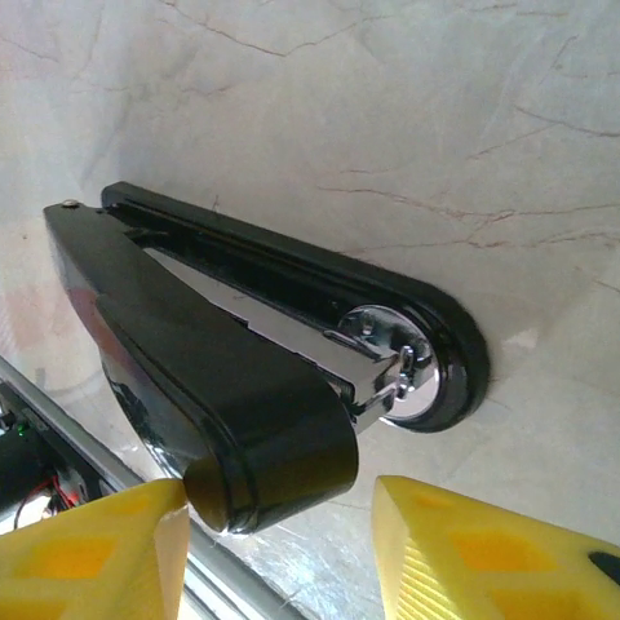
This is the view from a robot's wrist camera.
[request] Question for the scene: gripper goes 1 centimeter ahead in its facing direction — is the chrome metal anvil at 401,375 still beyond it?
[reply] Yes
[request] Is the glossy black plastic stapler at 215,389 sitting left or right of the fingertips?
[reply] left
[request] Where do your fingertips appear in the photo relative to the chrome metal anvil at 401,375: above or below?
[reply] Below
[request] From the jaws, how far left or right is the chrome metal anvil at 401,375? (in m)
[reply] right: 0.028
